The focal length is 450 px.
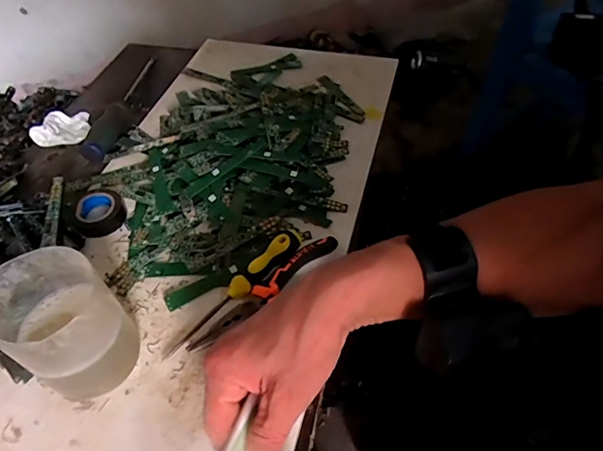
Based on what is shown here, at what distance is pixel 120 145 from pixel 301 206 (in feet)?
0.788

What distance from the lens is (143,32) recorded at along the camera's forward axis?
1141mm

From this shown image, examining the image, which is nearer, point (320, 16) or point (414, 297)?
point (414, 297)

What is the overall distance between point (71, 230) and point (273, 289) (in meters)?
0.213

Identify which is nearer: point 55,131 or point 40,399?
point 40,399

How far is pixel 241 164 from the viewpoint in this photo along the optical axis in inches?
18.13

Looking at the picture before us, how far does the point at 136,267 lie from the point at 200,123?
0.180 metres

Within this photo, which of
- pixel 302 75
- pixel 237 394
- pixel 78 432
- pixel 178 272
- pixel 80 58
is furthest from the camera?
pixel 80 58

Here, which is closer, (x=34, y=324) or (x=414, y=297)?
(x=414, y=297)

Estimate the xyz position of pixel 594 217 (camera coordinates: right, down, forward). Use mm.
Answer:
(183, -5, 280)

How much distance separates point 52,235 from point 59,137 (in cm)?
18.3

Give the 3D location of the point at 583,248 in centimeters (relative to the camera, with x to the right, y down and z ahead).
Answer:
(17.2, 1.4, 27.3)

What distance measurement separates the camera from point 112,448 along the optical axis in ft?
1.046

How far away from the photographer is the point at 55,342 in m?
0.270

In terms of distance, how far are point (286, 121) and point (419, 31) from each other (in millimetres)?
897

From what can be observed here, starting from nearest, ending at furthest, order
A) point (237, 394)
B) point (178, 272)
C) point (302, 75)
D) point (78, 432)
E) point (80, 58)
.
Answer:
point (237, 394), point (78, 432), point (178, 272), point (302, 75), point (80, 58)

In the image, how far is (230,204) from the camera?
17.59 inches

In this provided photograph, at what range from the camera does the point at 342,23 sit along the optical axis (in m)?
1.282

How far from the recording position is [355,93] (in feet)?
1.883

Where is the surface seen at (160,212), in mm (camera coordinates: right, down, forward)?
(-142, -14, 454)

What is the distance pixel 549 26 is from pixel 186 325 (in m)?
0.661

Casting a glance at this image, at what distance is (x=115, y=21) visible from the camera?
110.8 centimetres

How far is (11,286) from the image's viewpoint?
1.016ft
